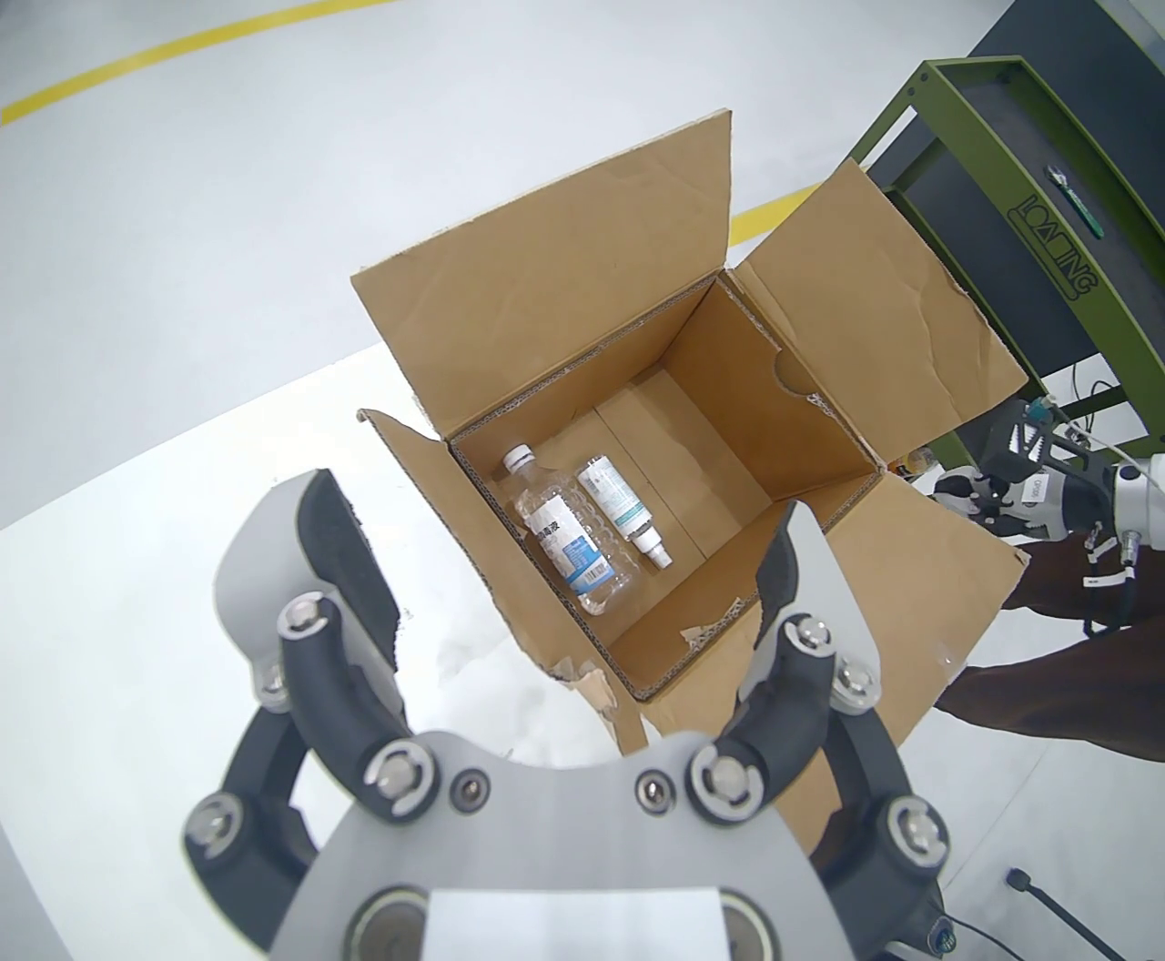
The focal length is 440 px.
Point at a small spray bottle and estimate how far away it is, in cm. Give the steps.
Position in the image: (623, 510)
Edge pixels: (587, 462), (668, 565)
Size in pixels = √((668 − 587)² + (565 − 462)²) = 131 px
Actual size ≈ 13.9 cm
Distance = focal length × actual size ÷ size in pixels = 440 × 13.9 ÷ 131 = 46.7 cm
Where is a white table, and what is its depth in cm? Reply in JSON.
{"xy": [136, 545], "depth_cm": 39.5}
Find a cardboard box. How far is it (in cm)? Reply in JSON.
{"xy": [756, 399], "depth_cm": 45.0}
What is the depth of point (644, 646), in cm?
38.0
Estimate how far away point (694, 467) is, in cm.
52.1
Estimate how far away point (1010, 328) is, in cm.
91.4
